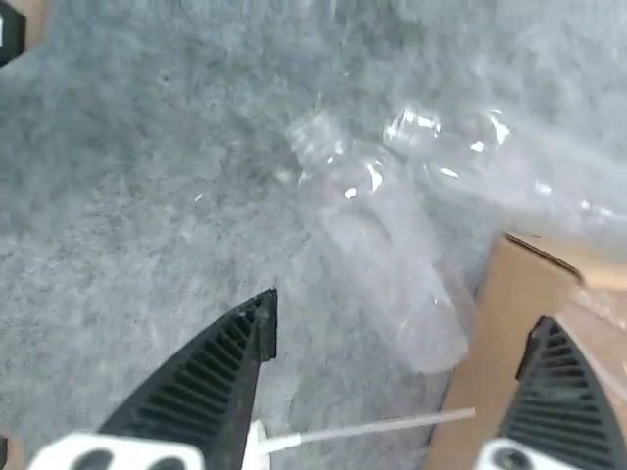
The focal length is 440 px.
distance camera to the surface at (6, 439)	18.6 cm.
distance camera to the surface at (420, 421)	22.9 cm.
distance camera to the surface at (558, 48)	19.8 cm.
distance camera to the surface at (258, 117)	17.7 cm.
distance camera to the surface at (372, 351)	21.2 cm.
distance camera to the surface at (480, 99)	19.5 cm.
